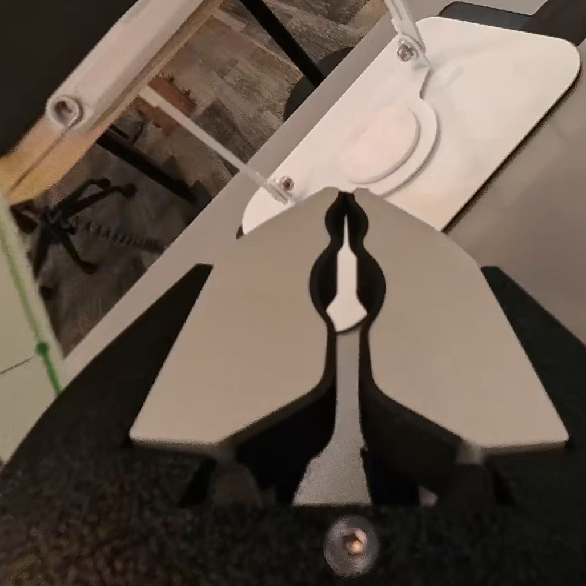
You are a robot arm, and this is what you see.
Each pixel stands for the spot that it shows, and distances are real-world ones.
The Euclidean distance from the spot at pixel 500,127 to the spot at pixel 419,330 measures 22 cm.
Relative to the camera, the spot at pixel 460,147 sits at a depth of 26 cm.
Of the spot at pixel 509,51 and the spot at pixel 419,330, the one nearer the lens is the spot at pixel 419,330.
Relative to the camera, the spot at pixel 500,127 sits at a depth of 24 cm.
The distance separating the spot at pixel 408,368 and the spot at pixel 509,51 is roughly 27 cm.
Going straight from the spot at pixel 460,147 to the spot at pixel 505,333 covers 21 cm.
